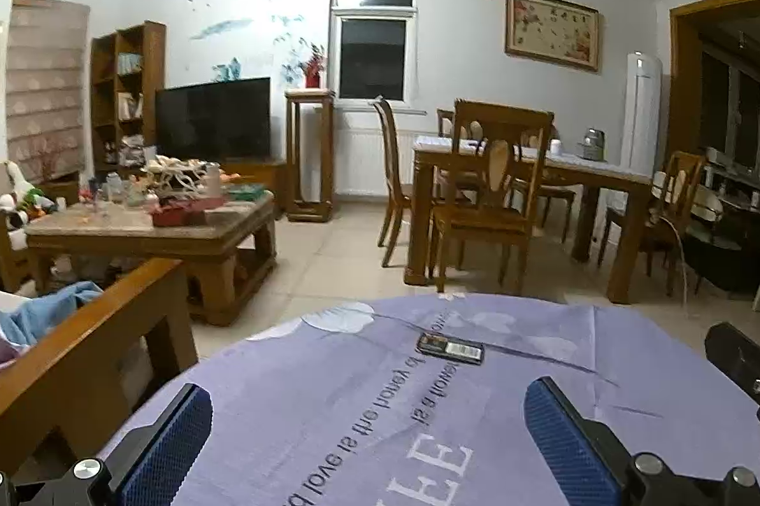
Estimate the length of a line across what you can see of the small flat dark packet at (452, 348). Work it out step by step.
True span ≈ 6.6 cm
Opposite edges: (418, 341), (484, 356)
Span in the image = √((484 - 418)² + (356 - 341)²) = 68 px
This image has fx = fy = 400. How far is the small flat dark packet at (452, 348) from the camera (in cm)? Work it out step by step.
Distance from the camera = focal length × true span / span in the image = 400 × 6.6 / 68 = 38.8 cm
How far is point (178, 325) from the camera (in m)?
0.971
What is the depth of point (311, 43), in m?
3.106
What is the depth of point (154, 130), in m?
3.212
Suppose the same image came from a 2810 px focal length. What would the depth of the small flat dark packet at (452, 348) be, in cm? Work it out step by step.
Distance from the camera = focal length × true span / span in the image = 2810 × 6.6 / 68 = 272.7 cm
